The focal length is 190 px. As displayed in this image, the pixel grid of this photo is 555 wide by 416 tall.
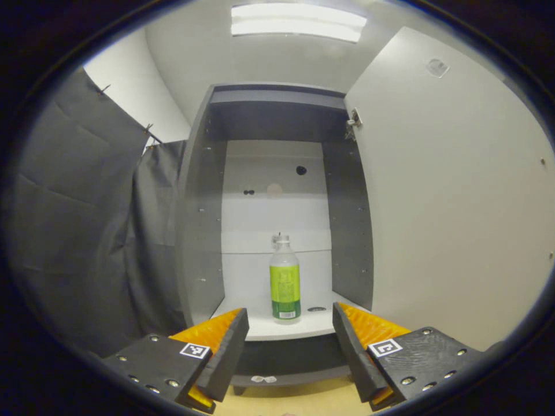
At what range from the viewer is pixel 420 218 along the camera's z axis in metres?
0.214

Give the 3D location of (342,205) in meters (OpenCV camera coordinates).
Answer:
(0.193, -0.007, 0.525)

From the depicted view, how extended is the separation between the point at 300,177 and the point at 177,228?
0.493m

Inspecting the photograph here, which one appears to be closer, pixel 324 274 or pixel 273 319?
pixel 273 319

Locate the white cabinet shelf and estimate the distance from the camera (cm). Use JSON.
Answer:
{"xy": [262, 329], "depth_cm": 31.4}

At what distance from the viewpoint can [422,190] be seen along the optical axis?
21.0 cm

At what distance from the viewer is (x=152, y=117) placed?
153.4 cm

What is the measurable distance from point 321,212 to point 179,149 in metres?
1.117

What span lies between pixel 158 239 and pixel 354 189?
39.04 inches

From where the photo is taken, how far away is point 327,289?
1.884 feet

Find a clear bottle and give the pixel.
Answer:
[285, 277]

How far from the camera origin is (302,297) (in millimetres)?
538

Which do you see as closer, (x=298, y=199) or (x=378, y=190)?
(x=378, y=190)

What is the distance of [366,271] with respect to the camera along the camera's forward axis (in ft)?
1.214

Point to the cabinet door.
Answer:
(452,202)

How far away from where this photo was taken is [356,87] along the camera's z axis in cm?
35.4

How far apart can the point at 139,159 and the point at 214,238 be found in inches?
42.37

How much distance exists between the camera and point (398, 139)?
251 millimetres

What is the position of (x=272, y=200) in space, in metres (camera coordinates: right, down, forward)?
(-0.019, -0.031, 0.636)

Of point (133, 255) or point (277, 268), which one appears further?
point (133, 255)
